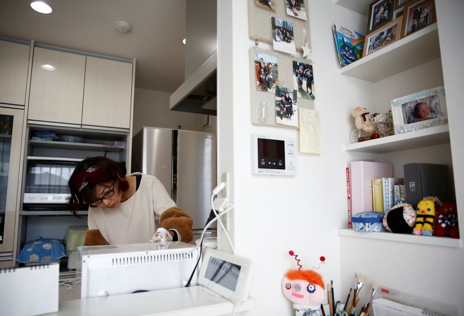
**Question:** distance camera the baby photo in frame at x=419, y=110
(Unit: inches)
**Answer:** 63.4 in

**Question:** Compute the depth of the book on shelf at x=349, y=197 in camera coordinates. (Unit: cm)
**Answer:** 185.7 cm

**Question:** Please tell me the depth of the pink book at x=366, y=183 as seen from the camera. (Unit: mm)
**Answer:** 1808 mm

